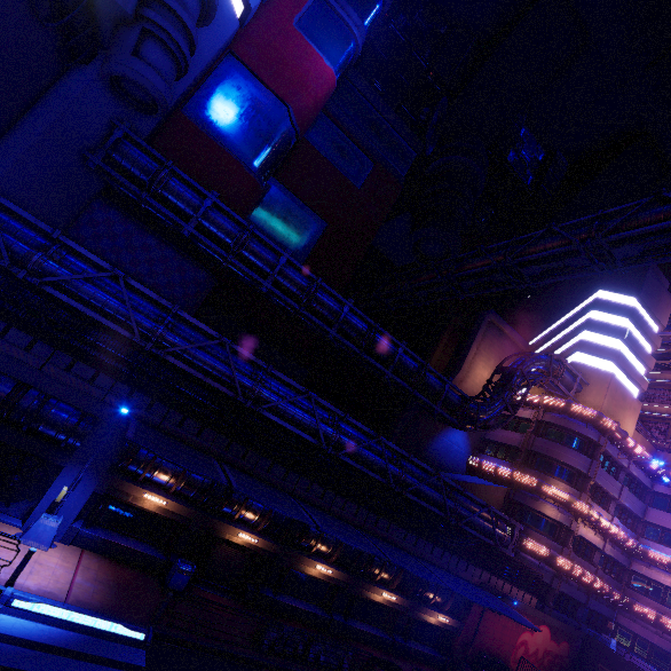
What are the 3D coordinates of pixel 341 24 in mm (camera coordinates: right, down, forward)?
(400, -22156, 26863)

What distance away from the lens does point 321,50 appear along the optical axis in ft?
85.3

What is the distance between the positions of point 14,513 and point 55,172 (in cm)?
1480

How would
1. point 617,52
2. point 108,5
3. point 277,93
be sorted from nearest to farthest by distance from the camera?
point 108,5, point 277,93, point 617,52

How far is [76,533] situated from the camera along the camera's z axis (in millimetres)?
14797

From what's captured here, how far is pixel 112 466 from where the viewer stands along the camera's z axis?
54.2 ft

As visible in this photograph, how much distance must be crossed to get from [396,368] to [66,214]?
821 inches

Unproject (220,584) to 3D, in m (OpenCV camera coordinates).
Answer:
(-5.85, 12.63, 18.02)

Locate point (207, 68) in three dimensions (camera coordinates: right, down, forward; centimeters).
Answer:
(-756, -1571, 2184)

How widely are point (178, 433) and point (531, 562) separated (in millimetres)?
29895

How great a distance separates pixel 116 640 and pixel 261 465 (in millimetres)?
8469

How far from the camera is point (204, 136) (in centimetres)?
2185

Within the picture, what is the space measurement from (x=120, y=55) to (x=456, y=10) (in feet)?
198

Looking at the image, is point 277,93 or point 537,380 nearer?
point 277,93

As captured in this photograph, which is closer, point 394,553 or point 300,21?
point 394,553

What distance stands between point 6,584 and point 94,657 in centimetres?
370

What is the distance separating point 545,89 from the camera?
58140mm

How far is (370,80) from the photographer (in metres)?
53.1

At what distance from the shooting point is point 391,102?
179 ft

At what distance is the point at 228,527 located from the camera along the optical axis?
693 inches

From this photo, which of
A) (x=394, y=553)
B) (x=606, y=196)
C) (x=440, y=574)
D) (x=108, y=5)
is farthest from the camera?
(x=606, y=196)

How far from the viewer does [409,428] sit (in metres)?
34.3

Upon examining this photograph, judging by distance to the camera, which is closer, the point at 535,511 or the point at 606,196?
the point at 535,511
